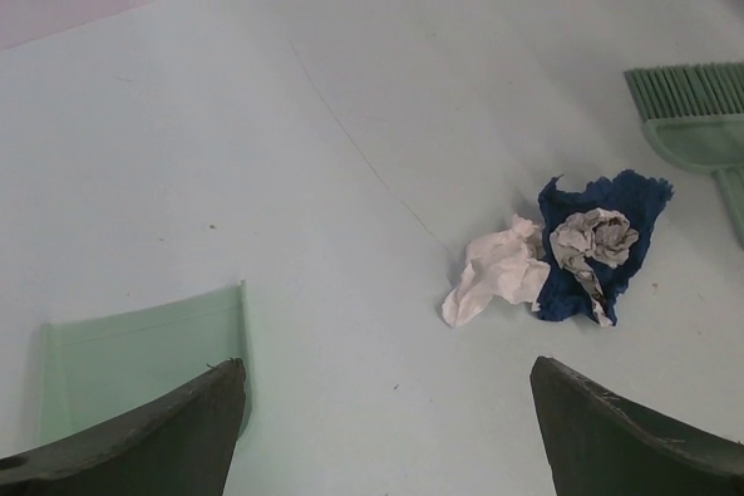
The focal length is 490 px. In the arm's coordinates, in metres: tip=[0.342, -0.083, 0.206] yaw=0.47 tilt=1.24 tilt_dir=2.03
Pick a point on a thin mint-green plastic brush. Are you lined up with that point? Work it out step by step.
Thin mint-green plastic brush: at (708, 124)
Going straight down, the gripper lands at: (384, 433)
Gap right in the image ≈ 0.285 m
Gap up in the image ≈ 0.263 m
Image right, in the arm's axes = (cos(yaw), sin(yaw)) = (cos(0.47), sin(0.47)) = (0.892, 0.453)
Image up, in the arm's axes = (-sin(yaw), cos(yaw)) = (-0.453, 0.892)
Move = gap right · image right + gap up · image up = 0.285 · (0.892, 0.453) + 0.263 · (-0.453, 0.892) = (0.135, 0.364) m
Target = tip + move = (0.342, -0.083) + (0.135, 0.364) = (0.477, 0.281) m
Distance to move = √(0.135² + 0.364²) = 0.388 m
Lined up (within 0.02 m)? 0.388 ≥ 0.02, so no
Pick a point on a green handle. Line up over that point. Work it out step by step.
Green handle: at (738, 194)
Going straight down, the gripper lands at: (384, 433)
Gap right in the image ≈ 0.295 m
Gap up in the image ≈ 0.193 m
Image right, in the arm's axes = (cos(yaw), sin(yaw)) = (cos(0.47), sin(0.47)) = (0.892, 0.453)
Image up, in the arm's axes = (-sin(yaw), cos(yaw)) = (-0.453, 0.892)
Move = gap right · image right + gap up · image up = 0.295 · (0.892, 0.453) + 0.193 · (-0.453, 0.892) = (0.176, 0.306) m
Target = tip + move = (0.342, -0.083) + (0.176, 0.306) = (0.518, 0.223) m
Distance to move = √(0.176² + 0.306²) = 0.353 m
Lined up before the move (within 0.02 m)? 0.353 ≥ 0.02, so no
